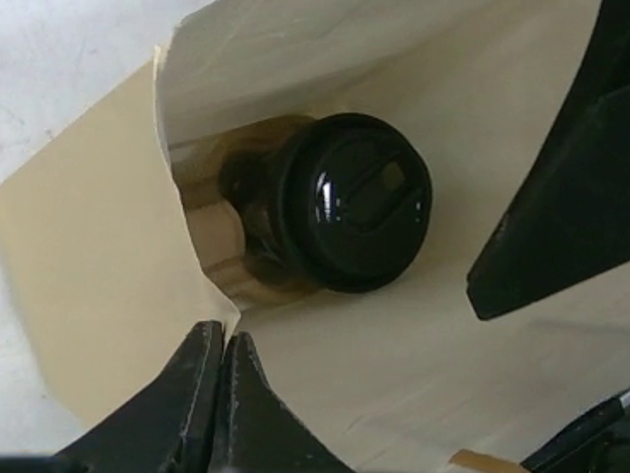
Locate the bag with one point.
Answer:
(98, 241)

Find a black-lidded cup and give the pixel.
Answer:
(352,202)

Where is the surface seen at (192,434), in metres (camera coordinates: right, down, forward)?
(-0.016, 0.025, 0.083)

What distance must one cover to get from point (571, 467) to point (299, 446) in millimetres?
521

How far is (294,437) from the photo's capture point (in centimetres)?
8.4

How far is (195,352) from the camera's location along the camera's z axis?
0.397ft

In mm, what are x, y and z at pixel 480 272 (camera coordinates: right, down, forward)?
(47, 10, 197)

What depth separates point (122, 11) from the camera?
414mm

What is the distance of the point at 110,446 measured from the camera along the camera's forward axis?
78mm

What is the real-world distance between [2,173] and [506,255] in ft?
0.95

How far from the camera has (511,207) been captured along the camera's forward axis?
0.19 meters

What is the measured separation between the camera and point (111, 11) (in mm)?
411

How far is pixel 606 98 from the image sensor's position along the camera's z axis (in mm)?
173

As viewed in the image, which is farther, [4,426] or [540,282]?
[4,426]

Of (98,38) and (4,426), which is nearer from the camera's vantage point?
(4,426)

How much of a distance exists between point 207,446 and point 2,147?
0.34m

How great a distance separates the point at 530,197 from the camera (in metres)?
0.18
